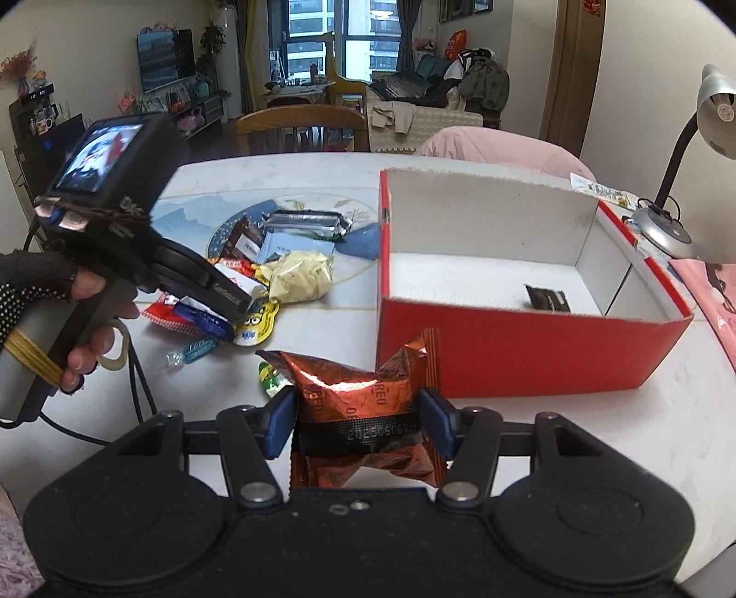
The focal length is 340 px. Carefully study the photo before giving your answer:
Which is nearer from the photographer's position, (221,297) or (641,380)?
(221,297)

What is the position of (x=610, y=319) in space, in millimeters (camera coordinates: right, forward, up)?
(169, 190, -4)

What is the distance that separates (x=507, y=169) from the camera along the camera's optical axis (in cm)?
66.0

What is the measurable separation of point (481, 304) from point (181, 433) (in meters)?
0.33

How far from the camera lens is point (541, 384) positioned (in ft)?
0.83

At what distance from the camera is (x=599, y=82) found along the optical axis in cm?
78.7

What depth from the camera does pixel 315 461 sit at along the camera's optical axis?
0.406 feet

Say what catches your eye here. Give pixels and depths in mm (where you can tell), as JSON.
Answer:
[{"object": "red box", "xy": [506, 350], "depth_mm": 220}, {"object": "wrapped candy", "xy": [190, 352], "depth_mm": 292}, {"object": "yellow cartoon pouch", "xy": [255, 327], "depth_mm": 312}, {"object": "copper-brown foil packet", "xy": [363, 405], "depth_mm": 125}, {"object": "table", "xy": [690, 437]}]

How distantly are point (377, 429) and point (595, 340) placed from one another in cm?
18.6

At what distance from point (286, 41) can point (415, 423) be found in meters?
5.31

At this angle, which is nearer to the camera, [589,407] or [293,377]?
[293,377]

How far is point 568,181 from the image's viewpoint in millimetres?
654

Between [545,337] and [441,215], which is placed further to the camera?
[441,215]

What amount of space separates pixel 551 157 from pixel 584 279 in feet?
1.71

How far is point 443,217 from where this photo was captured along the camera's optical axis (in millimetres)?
378

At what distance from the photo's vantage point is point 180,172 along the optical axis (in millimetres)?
651

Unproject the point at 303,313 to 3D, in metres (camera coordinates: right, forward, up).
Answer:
(-0.059, 0.341, 0.000)

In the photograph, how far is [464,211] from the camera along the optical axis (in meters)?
0.37
